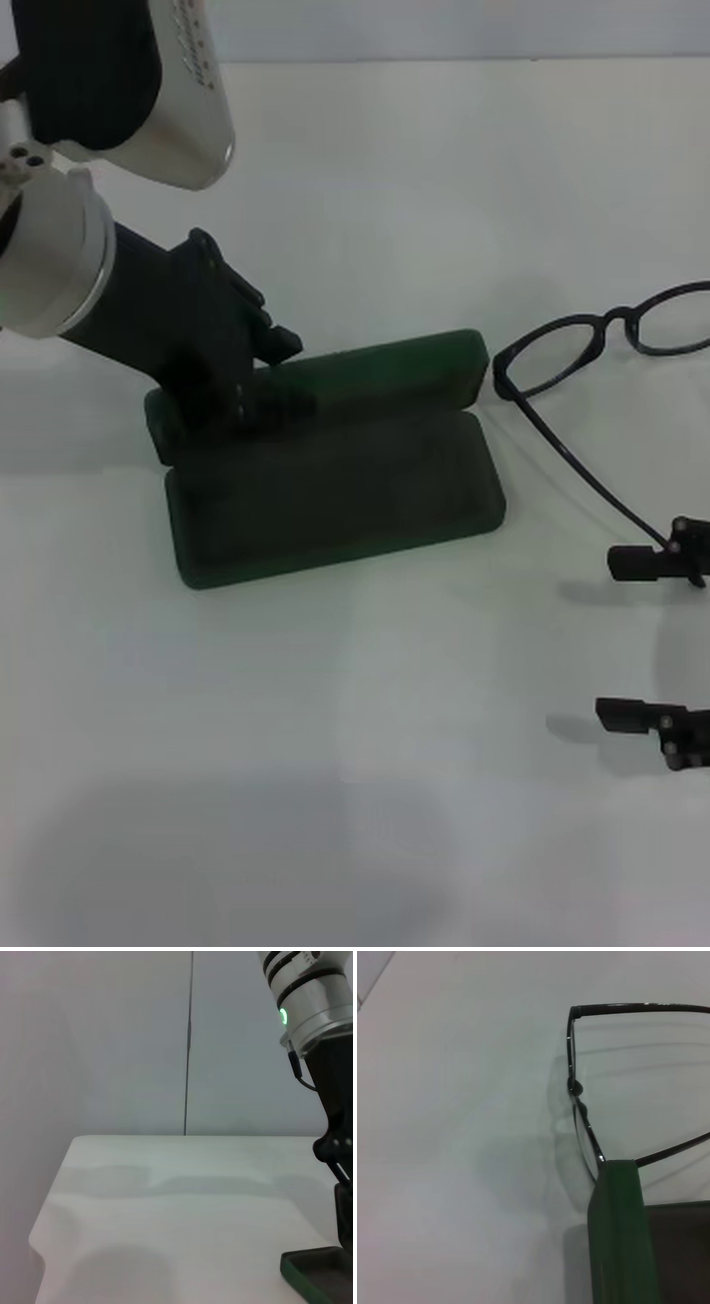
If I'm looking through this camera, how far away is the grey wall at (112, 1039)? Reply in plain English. 0.752 m or so.
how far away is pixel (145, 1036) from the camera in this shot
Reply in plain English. The depth is 0.757 m.
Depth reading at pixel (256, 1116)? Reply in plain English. Somewhere near 0.832 m.
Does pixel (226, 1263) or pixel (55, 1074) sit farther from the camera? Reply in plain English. Pixel (55, 1074) is further away.
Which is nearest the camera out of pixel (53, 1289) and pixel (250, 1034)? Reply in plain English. Pixel (53, 1289) is nearer the lens.
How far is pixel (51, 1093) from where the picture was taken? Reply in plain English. The depth is 0.767 m.
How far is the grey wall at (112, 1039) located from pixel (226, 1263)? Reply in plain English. About 0.467 m, straight-line.
